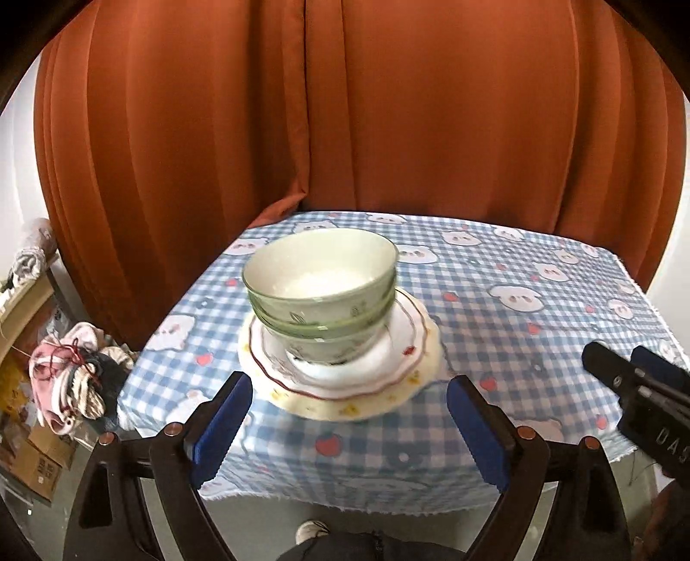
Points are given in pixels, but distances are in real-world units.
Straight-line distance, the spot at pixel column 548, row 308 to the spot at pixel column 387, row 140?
~49 centimeters
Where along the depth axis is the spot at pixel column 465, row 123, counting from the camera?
~48 centimeters
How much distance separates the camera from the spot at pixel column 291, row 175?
~59 centimeters
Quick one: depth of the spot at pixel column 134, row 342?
~97 centimeters
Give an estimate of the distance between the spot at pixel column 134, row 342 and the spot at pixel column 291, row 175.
~109 centimeters
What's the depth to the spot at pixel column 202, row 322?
~34 centimeters
